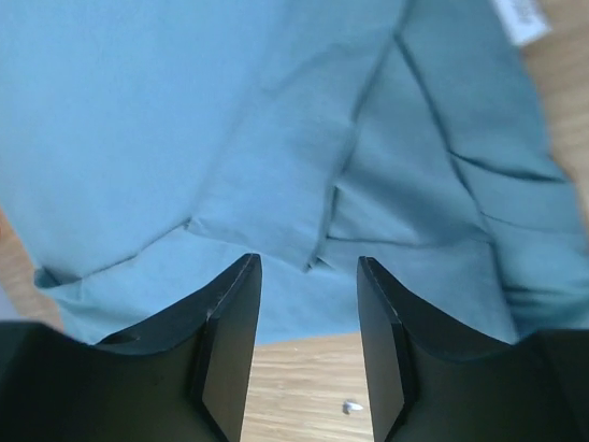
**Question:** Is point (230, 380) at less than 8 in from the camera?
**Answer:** yes

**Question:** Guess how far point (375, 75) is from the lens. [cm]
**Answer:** 20.8 cm

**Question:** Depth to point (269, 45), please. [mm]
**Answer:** 239 mm

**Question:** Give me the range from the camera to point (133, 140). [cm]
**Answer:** 34.9 cm

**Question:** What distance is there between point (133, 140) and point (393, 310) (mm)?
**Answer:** 311 mm

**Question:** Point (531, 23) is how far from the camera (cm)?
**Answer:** 15.9 cm

